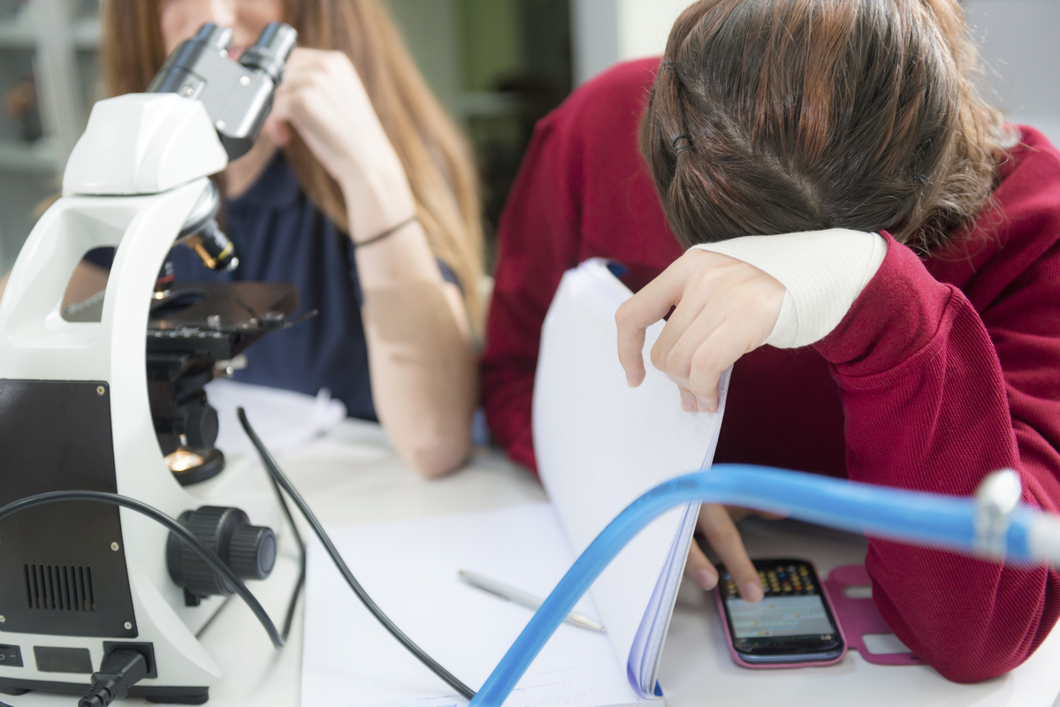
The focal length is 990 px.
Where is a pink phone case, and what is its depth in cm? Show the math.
Position in the image: (793, 663)
Edges: (725, 639), (842, 630)
Apparent size = √((842 − 725)² + (639 − 630)²) = 117 px
Actual size ≈ 8.0 cm
Distance = focal length × actual size ÷ apparent size = 990 × 8.0 ÷ 117 = 67.7 cm
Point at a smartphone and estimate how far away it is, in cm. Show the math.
Position in the image: (781, 618)
Edges: (714, 590), (846, 646)
Apparent size = √((846 − 714)² + (646 − 590)²) = 143 px
Actual size ≈ 10.0 cm
Distance = focal length × actual size ÷ apparent size = 990 × 10.0 ÷ 143 = 69.2 cm
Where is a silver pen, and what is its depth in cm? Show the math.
Position in the image: (522, 598)
Edges: (459, 573), (606, 630)
Apparent size = √((606 − 459)² + (630 − 573)²) = 158 px
Actual size ≈ 11.7 cm
Distance = focal length × actual size ÷ apparent size = 990 × 11.7 ÷ 158 = 73.3 cm
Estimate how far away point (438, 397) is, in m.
0.999
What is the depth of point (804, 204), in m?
0.606
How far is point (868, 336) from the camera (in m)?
0.596
